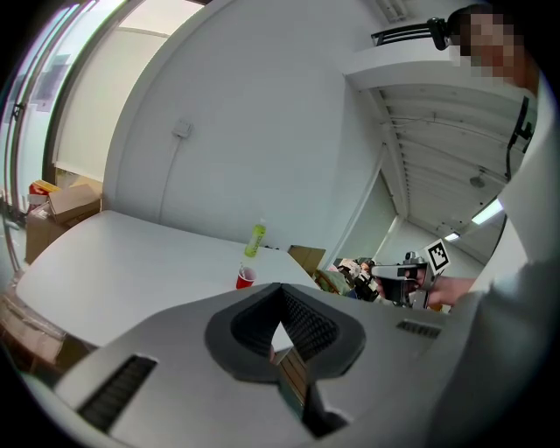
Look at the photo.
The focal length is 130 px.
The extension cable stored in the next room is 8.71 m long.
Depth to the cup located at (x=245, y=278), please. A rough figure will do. Depth: 46 centimetres.
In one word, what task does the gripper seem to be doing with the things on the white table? Grasping
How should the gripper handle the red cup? Close gently around its sides and keep it upright, so that it isn't crushed or tipped over.
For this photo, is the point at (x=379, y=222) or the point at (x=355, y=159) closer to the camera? The point at (x=355, y=159) is nearer.
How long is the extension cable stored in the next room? The extension cable is 8.71 m long.
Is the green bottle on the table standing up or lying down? The green bottle is standing up.
